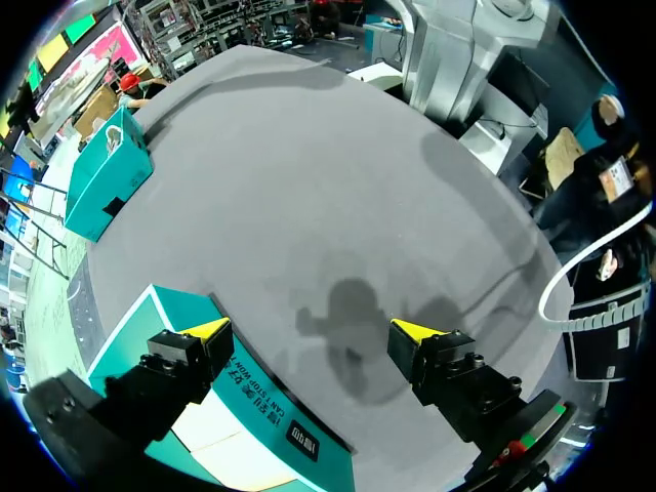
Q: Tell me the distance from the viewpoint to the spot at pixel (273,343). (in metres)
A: Around 0.300 m
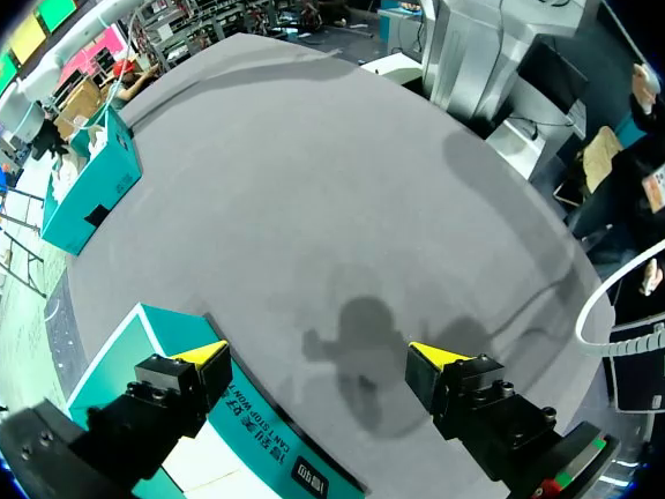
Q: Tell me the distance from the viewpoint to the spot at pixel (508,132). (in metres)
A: Around 0.708 m
